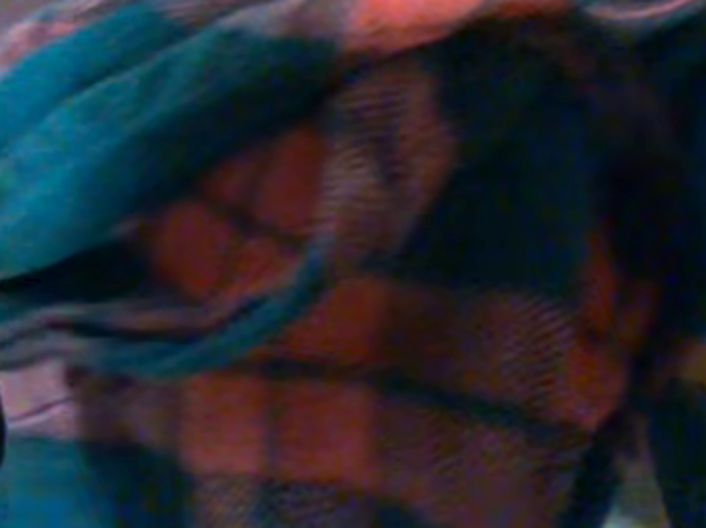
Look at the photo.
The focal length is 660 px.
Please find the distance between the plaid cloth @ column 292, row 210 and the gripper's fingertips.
3.4 cm
